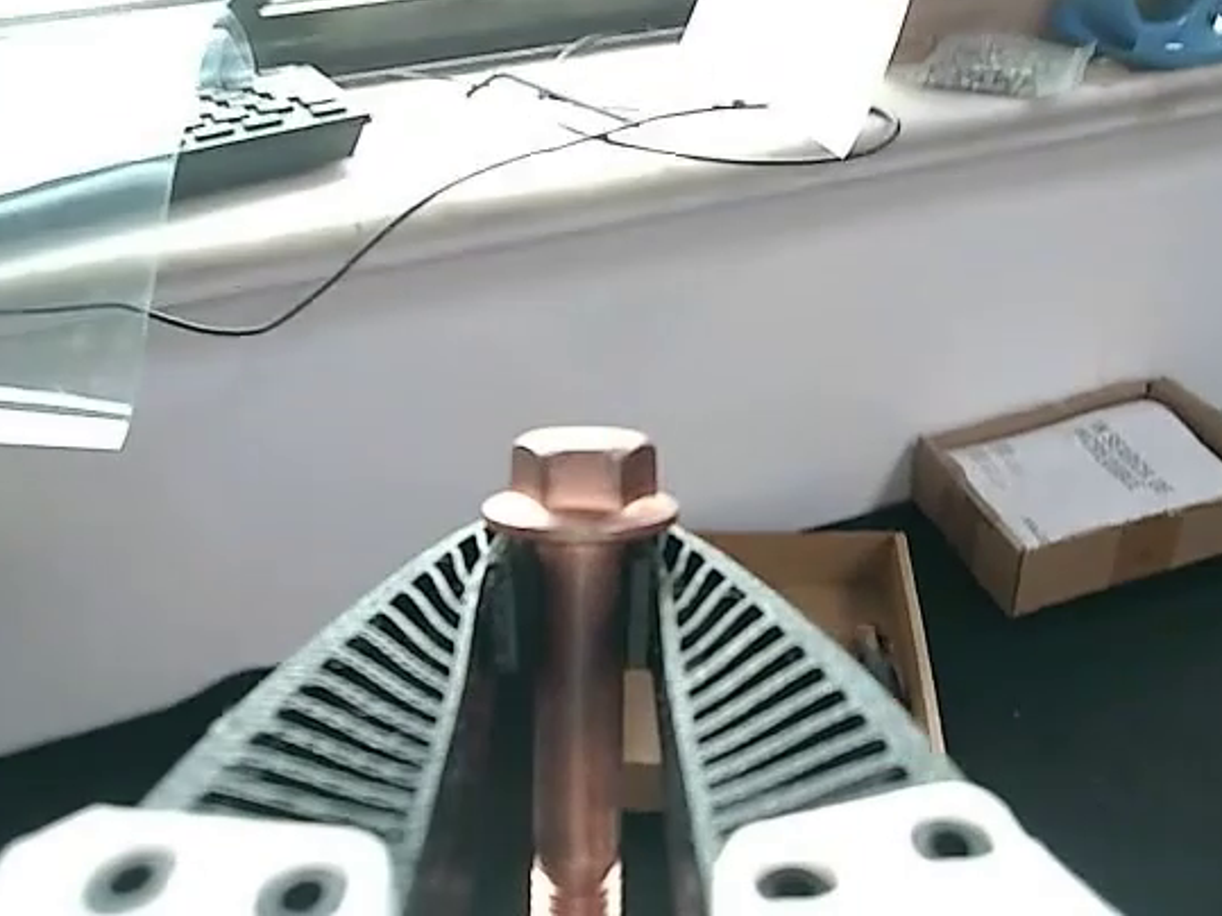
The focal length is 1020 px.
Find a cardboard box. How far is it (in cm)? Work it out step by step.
Pixel: (1100, 558)
Edges: (1084, 395), (1135, 576)
Apparent size = sqrt((1135 - 1084)^2 + (576 - 395)^2) = 188 px
Actual size: about 11.8 cm
Depth = focal length * actual size / apparent size = 1020 * 11.8 / 188 = 64.0 cm
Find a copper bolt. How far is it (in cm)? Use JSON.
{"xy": [581, 495], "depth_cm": 12.5}
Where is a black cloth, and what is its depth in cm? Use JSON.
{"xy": [1191, 728], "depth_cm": 55.8}
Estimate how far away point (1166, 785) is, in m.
0.53
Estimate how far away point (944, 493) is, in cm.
65.0
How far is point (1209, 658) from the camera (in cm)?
60.5
